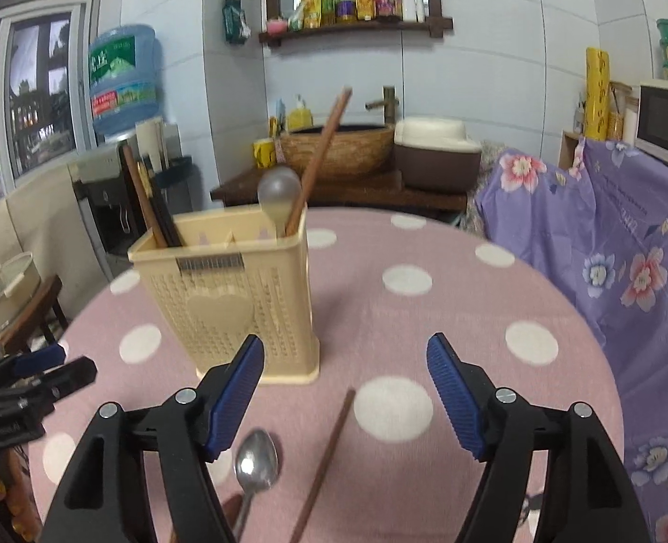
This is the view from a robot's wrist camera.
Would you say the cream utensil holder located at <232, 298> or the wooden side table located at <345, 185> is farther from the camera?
It would be the wooden side table.
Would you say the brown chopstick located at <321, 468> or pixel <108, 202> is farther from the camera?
It would be pixel <108, 202>.
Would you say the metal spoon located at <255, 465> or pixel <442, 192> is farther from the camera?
It would be pixel <442, 192>.
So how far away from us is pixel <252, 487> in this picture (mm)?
Its depth is about 174 mm.
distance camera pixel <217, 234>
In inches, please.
9.8 in, roughly.
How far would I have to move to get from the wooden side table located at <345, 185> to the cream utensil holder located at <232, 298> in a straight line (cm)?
About 64.5 cm, straight-line.
